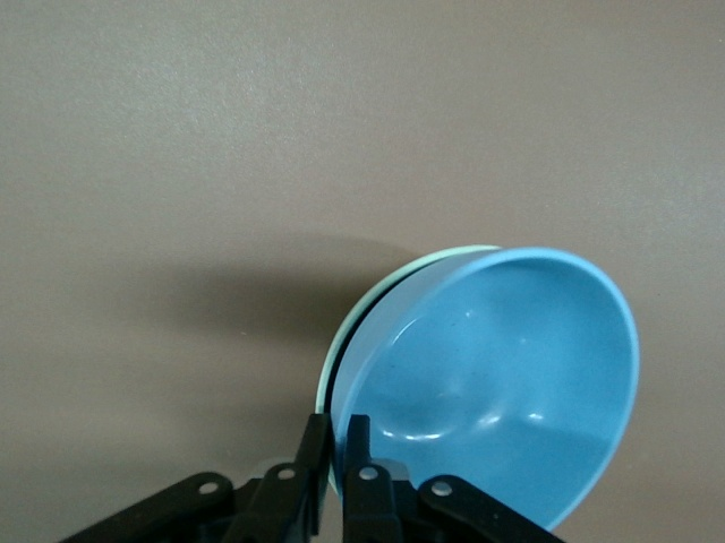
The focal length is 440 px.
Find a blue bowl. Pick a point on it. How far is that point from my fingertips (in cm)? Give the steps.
Where the fingertips would meet: pixel (338, 442), depth ≈ 16.4 cm
Blue bowl: pixel (489, 361), depth ≈ 20.7 cm
Forward = object depth - fingertip depth = 20.7 - 16.4 = 4.3 cm
Right of the fingertips ≈ 6.9 cm
Down from the fingertips ≈ -2.2 cm
Total distance = √(forward² + right² + down²) = √(4.3² + 6.9² + (-2.2)²) = 8.4 cm
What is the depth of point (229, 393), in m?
0.22
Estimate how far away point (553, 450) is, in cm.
19.7
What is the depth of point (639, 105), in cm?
23.2
